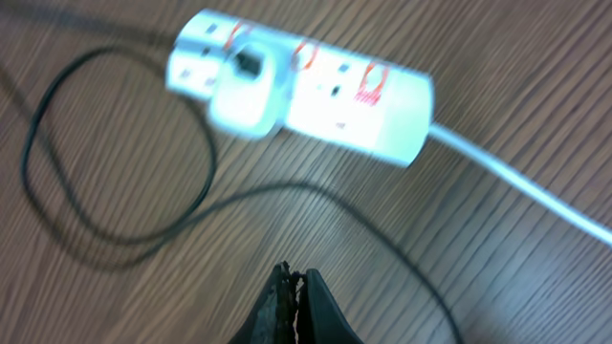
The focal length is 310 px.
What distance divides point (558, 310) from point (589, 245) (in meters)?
0.055

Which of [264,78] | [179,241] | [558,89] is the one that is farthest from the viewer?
[179,241]

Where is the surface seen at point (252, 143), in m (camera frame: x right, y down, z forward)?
(-0.044, -0.023, 0.270)

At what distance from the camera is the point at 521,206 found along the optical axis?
234mm

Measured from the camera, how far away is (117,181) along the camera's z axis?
298mm

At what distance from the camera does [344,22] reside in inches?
9.79

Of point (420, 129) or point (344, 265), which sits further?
point (344, 265)

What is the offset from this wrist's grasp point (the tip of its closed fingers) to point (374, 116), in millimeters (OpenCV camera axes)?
(52, -74, 130)

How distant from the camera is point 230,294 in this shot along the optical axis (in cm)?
28.5

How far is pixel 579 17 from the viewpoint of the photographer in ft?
0.722

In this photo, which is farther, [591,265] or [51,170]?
[51,170]

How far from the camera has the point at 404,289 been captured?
0.256 meters

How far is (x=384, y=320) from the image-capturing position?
0.261 m

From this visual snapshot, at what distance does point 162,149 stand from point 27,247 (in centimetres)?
19.2

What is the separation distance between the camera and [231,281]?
0.284 m

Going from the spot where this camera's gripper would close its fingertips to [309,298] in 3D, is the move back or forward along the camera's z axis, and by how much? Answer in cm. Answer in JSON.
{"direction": "back", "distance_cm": 2.2}

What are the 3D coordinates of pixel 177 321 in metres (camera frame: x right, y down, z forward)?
(-0.122, 0.146, 0.297)

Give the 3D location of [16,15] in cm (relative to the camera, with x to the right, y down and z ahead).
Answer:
(-28.3, -15.3, 30.4)

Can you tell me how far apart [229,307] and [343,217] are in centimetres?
13.6

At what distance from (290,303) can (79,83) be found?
1.088 feet

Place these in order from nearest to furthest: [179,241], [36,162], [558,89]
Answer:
1. [558,89]
2. [179,241]
3. [36,162]

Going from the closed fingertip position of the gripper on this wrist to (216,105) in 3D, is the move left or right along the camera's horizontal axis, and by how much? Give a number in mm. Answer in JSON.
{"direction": "left", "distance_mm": 61}

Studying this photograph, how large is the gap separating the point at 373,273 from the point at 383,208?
0.056 metres

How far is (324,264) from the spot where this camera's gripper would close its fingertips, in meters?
0.179

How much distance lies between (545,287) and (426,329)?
0.095m

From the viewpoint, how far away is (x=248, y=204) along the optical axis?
10.84 inches

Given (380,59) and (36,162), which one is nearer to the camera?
(380,59)
